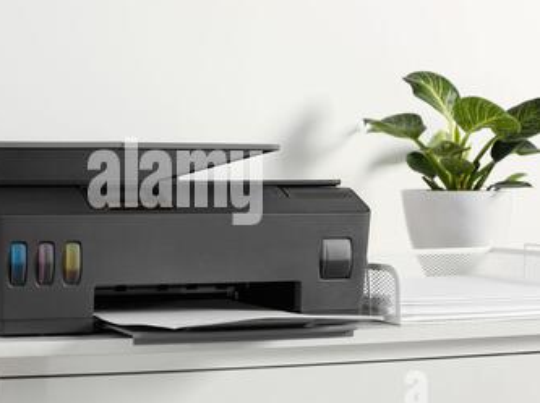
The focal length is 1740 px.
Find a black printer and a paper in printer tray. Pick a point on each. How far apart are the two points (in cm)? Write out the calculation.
Black printer: pixel (124, 250), depth ≈ 201.6 cm
Paper in printer tray: pixel (222, 322), depth ≈ 194.5 cm
Gap in the image plane ≈ 13.8 cm
Depth gap = 201.6 − 194.5 = 7.1 cm
Straight-line distance = √(gap in the image plane² + depth gap²) = √(13.8² + 7.1²) = 15.5 cm
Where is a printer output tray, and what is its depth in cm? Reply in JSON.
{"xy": [232, 332], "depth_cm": 196.5}
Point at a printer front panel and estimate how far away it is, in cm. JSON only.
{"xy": [167, 258], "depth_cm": 203.2}
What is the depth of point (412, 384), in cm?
213.7
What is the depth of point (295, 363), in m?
2.081
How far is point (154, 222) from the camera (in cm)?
202.5
